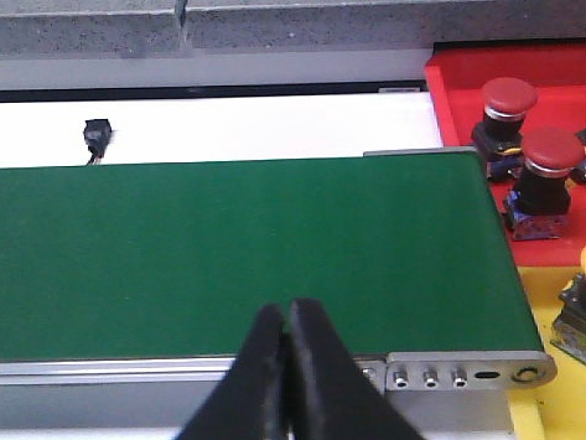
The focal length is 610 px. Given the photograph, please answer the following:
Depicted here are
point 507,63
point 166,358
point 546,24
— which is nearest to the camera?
point 166,358

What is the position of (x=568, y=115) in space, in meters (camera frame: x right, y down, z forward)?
(0.237, -0.090, 0.529)

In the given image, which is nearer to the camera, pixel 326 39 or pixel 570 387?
pixel 570 387

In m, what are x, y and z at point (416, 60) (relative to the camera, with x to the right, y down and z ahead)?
(0.114, -0.147, 0.556)

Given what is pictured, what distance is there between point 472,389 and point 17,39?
0.47 meters

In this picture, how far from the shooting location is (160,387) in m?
0.32

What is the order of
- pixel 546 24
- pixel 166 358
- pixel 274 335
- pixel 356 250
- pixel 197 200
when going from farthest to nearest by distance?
1. pixel 546 24
2. pixel 197 200
3. pixel 356 250
4. pixel 166 358
5. pixel 274 335

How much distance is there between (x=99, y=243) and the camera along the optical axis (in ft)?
1.19

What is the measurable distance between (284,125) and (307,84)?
60 mm

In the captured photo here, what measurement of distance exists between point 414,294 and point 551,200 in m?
0.14

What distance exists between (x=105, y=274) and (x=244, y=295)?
8.2 cm

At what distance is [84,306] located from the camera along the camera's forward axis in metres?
0.33

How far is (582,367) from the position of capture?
1.210 ft

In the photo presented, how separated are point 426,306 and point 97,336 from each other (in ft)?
0.56

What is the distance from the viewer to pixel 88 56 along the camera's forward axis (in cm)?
55.6

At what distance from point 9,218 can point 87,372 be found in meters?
0.12

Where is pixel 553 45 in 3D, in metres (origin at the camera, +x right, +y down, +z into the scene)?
(0.228, -0.153, 0.535)

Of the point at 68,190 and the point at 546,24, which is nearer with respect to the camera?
the point at 68,190

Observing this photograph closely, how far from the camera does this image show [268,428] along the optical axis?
75mm

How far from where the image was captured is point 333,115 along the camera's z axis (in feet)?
1.82

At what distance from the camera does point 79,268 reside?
351 millimetres

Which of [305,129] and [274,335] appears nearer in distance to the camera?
[274,335]

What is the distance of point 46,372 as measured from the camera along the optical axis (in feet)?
1.03
